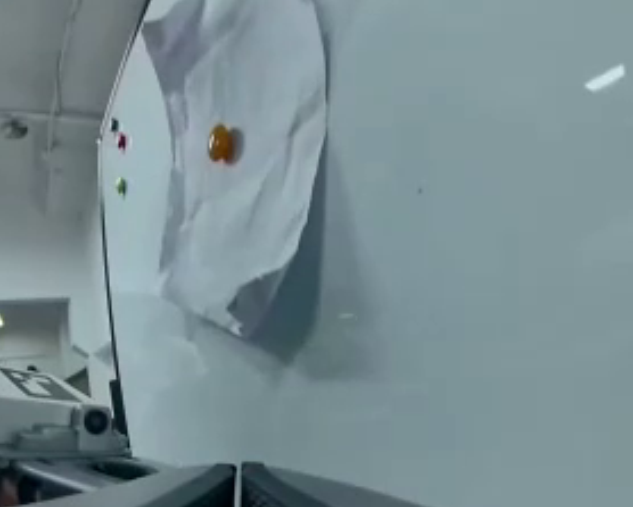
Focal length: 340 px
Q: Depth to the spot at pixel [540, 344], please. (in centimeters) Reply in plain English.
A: The distance between the lens and the spot at pixel [540, 344] is 13.0 centimeters.
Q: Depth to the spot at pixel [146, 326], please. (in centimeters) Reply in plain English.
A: The distance between the lens and the spot at pixel [146, 326] is 46.7 centimeters.
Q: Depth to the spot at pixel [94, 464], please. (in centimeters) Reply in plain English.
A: The distance between the lens and the spot at pixel [94, 464] is 16.0 centimeters.
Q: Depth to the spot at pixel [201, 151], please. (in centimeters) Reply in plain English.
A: The distance between the lens and the spot at pixel [201, 151] is 32.6 centimeters.
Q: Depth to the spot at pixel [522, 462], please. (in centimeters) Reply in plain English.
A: The distance between the lens and the spot at pixel [522, 462] is 12.7 centimeters.
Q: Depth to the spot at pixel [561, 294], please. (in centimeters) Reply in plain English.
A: The distance between the lens and the spot at pixel [561, 294] is 12.6 centimeters.
